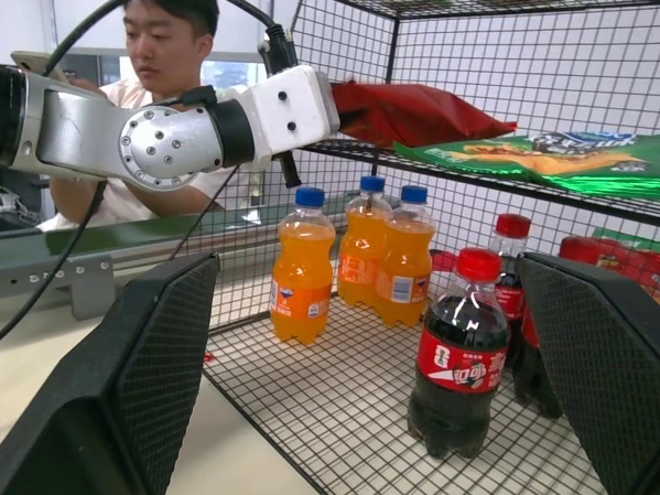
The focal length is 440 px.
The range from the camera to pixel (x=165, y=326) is 7.1 cm.
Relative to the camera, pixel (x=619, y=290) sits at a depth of 7.5 cm.
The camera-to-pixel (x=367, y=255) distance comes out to 51.8 cm.
